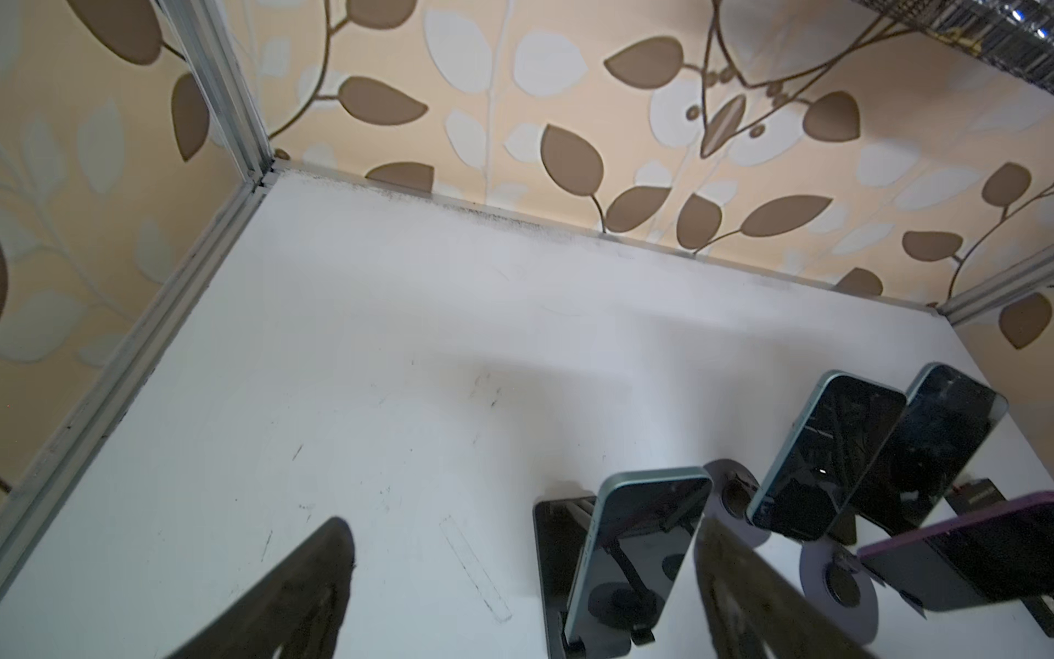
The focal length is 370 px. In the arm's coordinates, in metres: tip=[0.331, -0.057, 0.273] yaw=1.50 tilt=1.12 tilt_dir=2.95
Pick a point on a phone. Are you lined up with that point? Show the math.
Phone: pixel (840, 431)
Spot straight below the gripper: (448, 589)
Gap right in the picture ≈ 0.292 m
Gap up in the picture ≈ 0.097 m
Picture right, in the arm's axes = (cos(yaw), sin(yaw)) = (cos(1.50), sin(1.50)) = (0.071, 0.997)
Picture up, in the arm's axes = (-sin(yaw), cos(yaw)) = (-0.997, 0.071)
Move = gap right · picture right + gap up · picture up = 0.292 · (0.071, 0.997) + 0.097 · (-0.997, 0.071) = (-0.076, 0.298) m
Goal = tip + move = (0.331, -0.057) + (-0.076, 0.298) = (0.255, 0.241) m
Distance to move = √((-0.076)² + 0.298²) = 0.308 m
Lined up (within 0.02 m)? 0.308 ≥ 0.02, so no
